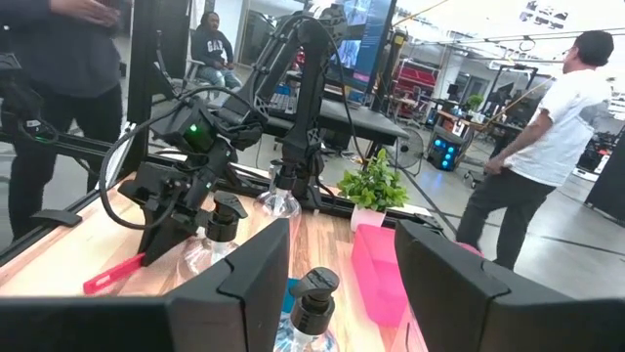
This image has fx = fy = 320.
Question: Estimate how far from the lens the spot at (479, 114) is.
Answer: 4.617 metres.

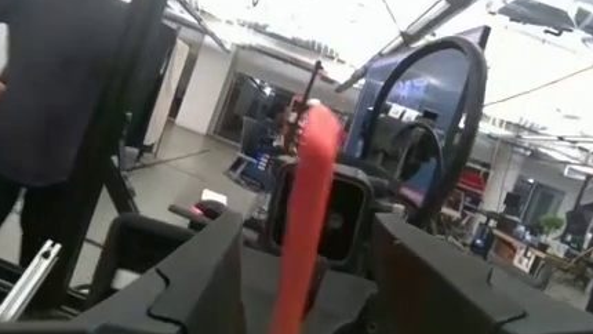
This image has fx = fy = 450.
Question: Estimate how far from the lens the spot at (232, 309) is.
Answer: 0.092 metres.

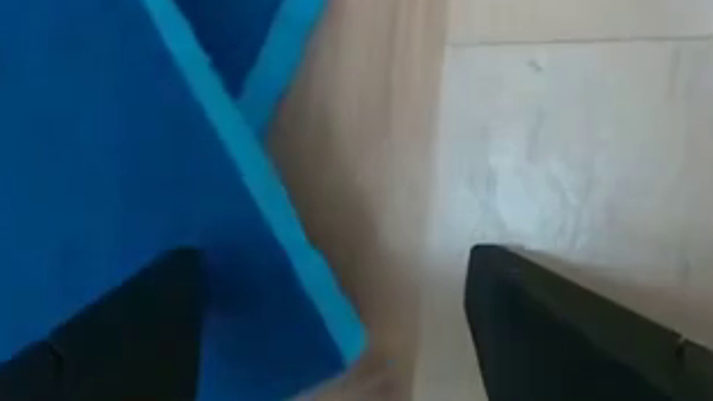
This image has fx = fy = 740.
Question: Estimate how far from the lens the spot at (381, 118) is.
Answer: 0.119 metres.

